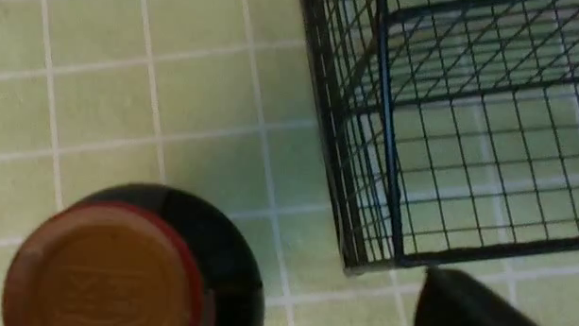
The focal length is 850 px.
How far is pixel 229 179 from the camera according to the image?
38.1 centimetres

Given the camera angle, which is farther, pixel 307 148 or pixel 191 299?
pixel 307 148

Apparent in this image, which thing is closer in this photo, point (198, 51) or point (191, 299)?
point (191, 299)

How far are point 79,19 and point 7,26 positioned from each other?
0.113 feet

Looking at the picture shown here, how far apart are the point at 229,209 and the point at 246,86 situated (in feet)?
0.188

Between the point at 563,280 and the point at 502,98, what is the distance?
0.082 meters

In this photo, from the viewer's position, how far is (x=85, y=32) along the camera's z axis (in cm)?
38.9

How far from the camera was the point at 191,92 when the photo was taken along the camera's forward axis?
38.7cm

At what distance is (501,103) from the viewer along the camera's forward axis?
39.7cm

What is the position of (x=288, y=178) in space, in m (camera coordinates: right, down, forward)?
(-0.001, 0.007, 0.383)

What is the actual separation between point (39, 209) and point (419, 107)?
0.578 feet

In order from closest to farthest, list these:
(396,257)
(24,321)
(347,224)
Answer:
(24,321), (396,257), (347,224)

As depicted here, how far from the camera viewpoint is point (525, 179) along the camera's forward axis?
1.279ft

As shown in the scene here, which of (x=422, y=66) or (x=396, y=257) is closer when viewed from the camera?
(x=396, y=257)

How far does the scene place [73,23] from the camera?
390mm

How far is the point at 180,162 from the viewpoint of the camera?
381 millimetres

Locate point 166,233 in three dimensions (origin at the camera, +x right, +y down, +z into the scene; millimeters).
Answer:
(-19, 11, 129)

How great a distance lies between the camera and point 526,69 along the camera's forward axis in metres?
0.397

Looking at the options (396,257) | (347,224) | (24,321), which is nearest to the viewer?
(24,321)

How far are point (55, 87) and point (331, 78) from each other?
0.128 meters

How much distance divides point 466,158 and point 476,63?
0.044 m

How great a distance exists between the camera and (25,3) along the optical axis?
0.390 m

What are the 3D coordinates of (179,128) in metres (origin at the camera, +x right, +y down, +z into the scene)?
(-0.049, -0.016, 0.384)
